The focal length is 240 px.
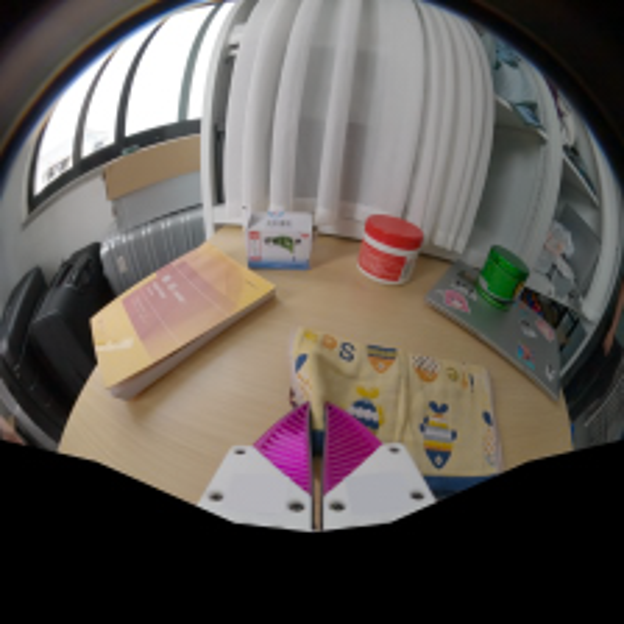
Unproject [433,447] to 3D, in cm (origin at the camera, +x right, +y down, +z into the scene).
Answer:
(10.7, 12.0, 17.1)

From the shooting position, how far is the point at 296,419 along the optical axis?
12.3 centimetres

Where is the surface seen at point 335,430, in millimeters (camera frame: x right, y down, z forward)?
(12, 61, 114)

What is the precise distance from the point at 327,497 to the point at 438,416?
0.175m

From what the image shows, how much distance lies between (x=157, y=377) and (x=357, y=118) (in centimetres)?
47.5

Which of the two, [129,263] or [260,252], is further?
[129,263]

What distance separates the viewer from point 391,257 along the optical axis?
0.344 m

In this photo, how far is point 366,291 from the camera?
361 mm

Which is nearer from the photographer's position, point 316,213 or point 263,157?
point 263,157

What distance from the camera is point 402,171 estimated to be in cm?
34.6

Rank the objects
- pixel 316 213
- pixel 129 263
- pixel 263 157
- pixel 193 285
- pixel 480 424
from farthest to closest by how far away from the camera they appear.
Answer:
pixel 129 263, pixel 316 213, pixel 263 157, pixel 193 285, pixel 480 424

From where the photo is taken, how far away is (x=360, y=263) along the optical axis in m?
0.391

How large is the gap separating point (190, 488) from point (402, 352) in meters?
0.251

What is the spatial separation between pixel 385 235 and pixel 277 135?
23.6 centimetres

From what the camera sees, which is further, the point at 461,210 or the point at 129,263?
the point at 129,263

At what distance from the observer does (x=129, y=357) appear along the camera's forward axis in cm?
19.7

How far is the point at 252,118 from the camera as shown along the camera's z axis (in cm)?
28.1

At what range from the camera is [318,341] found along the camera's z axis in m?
0.257

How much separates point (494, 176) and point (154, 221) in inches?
42.43

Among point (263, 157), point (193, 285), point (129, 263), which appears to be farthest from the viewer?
point (129, 263)

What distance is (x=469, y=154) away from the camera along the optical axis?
0.915 feet

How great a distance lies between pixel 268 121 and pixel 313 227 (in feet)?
0.660

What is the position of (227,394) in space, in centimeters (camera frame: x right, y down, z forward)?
(-8.3, 8.0, 21.7)
